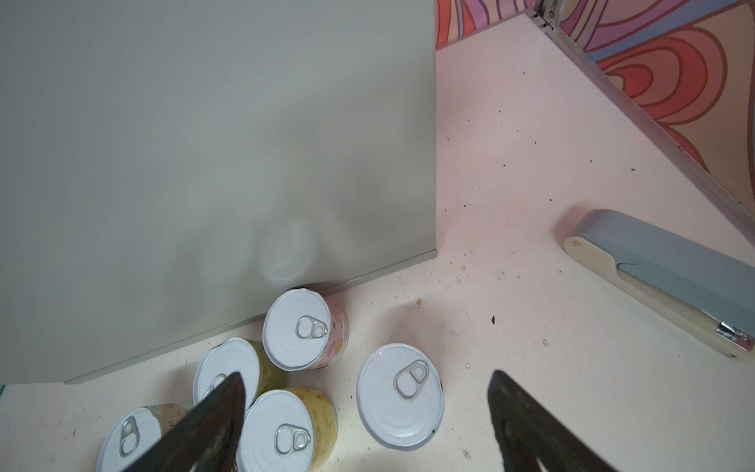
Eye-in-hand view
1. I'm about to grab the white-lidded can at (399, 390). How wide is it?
0.07m
